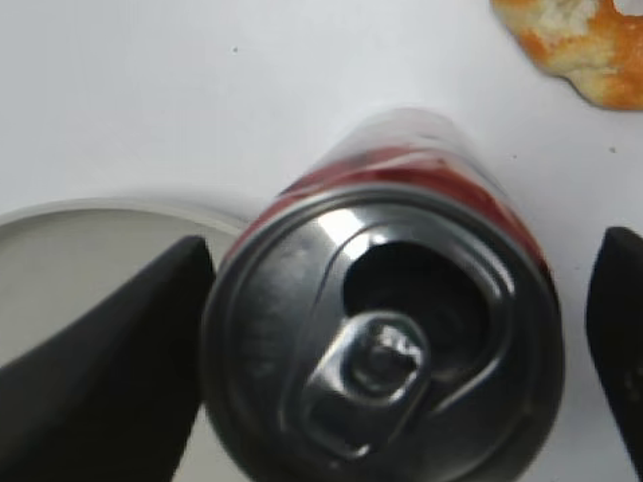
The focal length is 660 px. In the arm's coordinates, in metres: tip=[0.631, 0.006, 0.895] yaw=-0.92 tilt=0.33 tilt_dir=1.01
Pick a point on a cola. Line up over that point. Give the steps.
Cola: at (383, 348)
Spot straight below the gripper: (405, 288)
Error right in the picture ≈ 0.000 m
Error up in the picture ≈ 0.004 m
Picture right, in the arm's axes = (cos(yaw), sin(yaw)) = (cos(-0.92), sin(-0.92)) = (0.606, -0.796)
Picture up, in the arm's axes = (-sin(yaw), cos(yaw)) = (0.796, 0.606)
Move = error right · picture right + error up · picture up = 0.000 · (0.606, -0.796) + 0.004 · (0.796, 0.606) = (0.003, 0.002) m
Goal = tip + move = (0.631, 0.006) + (0.003, 0.002) = (0.634, 0.008) m
Length of the move = √(0.003² + 0.002²) = 0.004 m
Already lined up (within 0.02 m)? 0.004 < 0.02, so yes
